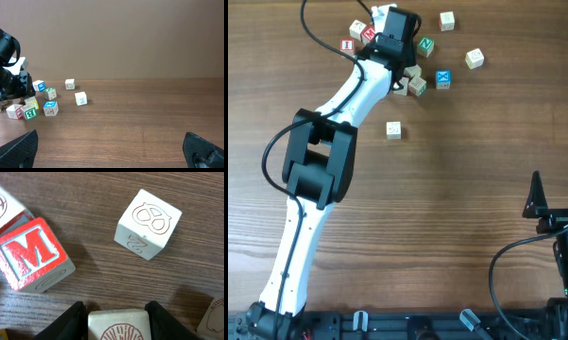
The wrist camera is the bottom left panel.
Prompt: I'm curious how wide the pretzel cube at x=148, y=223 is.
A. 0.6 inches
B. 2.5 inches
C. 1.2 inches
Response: C. 1.2 inches

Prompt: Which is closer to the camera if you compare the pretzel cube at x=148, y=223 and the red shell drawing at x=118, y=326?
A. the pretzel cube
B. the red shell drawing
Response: B. the red shell drawing

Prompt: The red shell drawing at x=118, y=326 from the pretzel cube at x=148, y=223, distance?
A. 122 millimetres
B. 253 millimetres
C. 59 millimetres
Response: C. 59 millimetres

